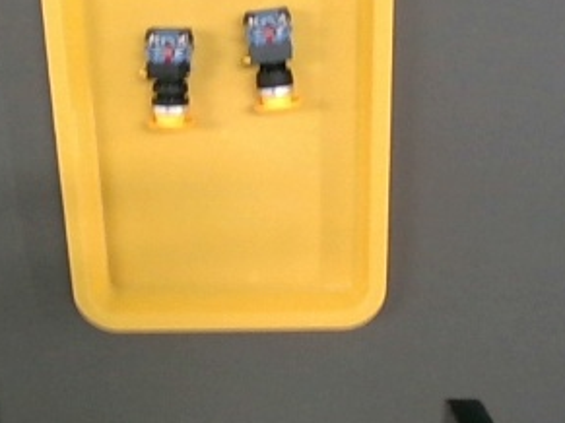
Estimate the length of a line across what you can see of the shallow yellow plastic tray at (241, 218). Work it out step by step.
Actual span ≈ 26.5 cm
Edge pixels: (57, 129), (389, 124)
Apparent span = √((389 − 57)² + (129 − 124)²) = 332 px
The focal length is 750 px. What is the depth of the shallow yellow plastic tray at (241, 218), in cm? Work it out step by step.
Depth = focal length × actual span ÷ apparent span = 750 × 26.5 ÷ 332 = 59.9 cm
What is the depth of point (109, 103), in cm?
62.0
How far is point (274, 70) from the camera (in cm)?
58.0
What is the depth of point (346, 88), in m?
0.613
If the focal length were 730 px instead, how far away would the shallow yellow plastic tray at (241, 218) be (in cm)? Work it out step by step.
Depth = focal length × actual span ÷ apparent span = 730 × 26.5 ÷ 332 = 58.3 cm
